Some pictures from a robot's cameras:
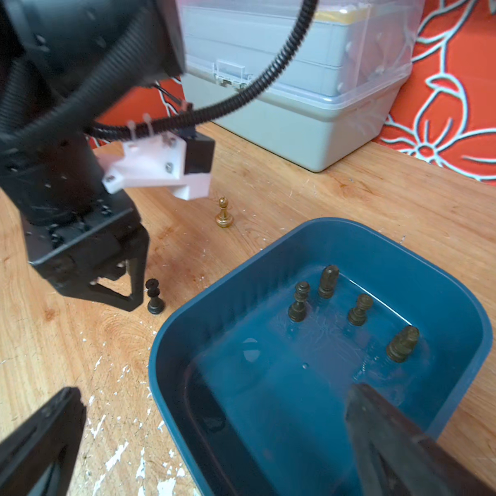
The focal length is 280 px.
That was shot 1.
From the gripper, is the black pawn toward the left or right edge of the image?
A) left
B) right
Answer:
A)
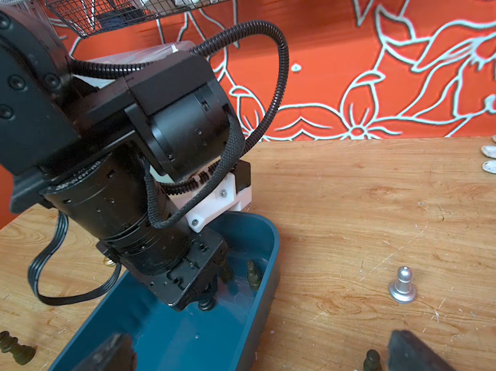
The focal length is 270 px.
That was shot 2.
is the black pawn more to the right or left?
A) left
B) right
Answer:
B)
